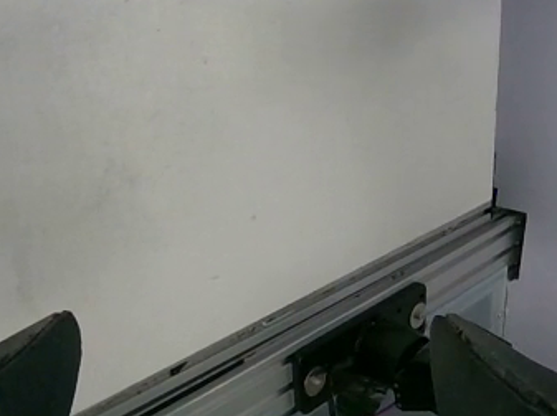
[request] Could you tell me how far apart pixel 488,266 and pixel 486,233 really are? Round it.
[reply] around 5 cm
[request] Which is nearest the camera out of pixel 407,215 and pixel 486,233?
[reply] pixel 407,215
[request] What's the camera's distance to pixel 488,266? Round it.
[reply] around 82 cm
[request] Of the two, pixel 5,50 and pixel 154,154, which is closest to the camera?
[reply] pixel 5,50
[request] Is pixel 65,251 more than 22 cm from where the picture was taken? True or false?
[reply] true
